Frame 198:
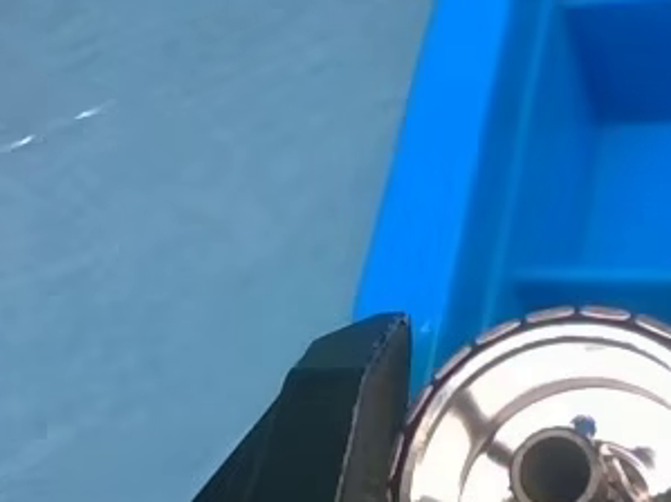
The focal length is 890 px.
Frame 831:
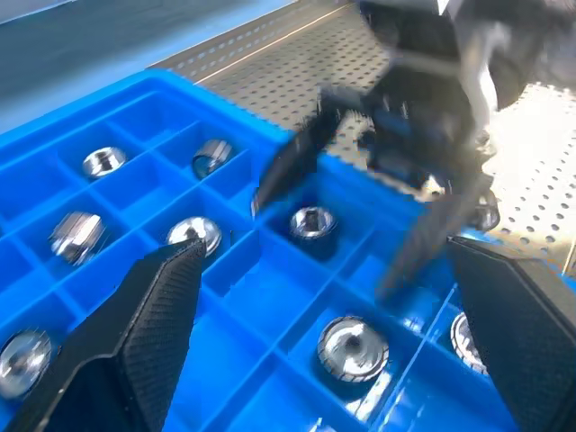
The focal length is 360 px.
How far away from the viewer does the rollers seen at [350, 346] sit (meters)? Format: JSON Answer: {"value_m": 0.180}
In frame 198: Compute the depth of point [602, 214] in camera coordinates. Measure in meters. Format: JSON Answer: {"value_m": 0.167}
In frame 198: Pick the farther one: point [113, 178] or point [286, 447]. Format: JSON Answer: {"value": "point [113, 178]"}
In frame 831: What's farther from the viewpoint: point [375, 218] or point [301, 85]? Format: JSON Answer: {"value": "point [301, 85]"}
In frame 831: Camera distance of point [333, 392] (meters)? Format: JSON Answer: {"value_m": 0.178}
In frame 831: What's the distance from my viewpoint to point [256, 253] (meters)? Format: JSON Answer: {"value_m": 0.229}
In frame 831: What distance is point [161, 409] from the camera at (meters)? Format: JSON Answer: {"value_m": 0.070}
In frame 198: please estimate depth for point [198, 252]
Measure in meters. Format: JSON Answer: {"value_m": 0.222}
